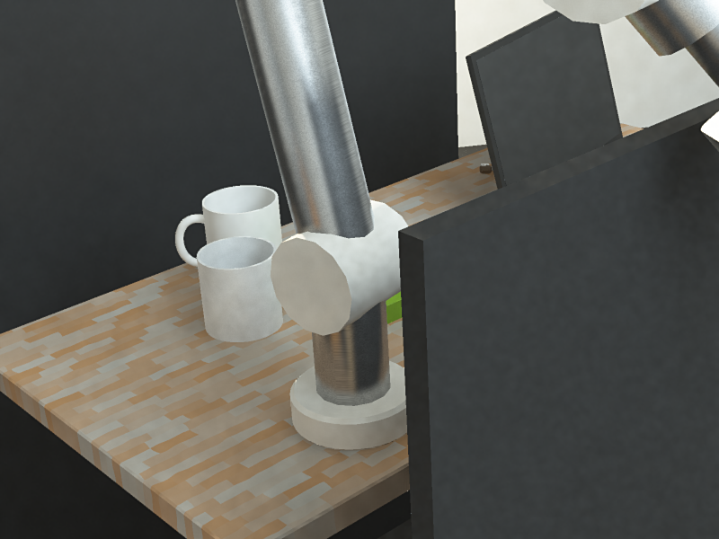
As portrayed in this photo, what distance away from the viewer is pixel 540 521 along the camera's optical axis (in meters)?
0.814

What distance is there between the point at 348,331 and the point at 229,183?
0.844 meters

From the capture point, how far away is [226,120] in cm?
183.8

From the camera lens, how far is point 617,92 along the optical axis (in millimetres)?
4402

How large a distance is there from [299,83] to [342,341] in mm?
237

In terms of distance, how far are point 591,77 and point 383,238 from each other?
763 mm

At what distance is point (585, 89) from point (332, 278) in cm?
79.7

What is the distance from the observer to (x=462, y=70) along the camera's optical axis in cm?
427.6

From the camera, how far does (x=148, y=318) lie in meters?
1.371

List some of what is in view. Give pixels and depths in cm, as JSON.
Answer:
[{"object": "mug", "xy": [239, 290], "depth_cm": 128.1}]

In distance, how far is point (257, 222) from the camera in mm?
1392

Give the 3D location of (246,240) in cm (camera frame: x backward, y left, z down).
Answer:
(-134.6, 12.6, -3.3)

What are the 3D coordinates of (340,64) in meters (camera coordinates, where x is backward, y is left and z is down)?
(-1.957, 0.031, -0.334)

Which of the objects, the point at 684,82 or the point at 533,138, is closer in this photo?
the point at 533,138

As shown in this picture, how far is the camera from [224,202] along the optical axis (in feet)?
4.792

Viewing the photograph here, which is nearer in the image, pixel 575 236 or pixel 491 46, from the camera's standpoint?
pixel 575 236

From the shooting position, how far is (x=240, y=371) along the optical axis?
1.250 m

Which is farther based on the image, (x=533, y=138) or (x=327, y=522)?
(x=533, y=138)
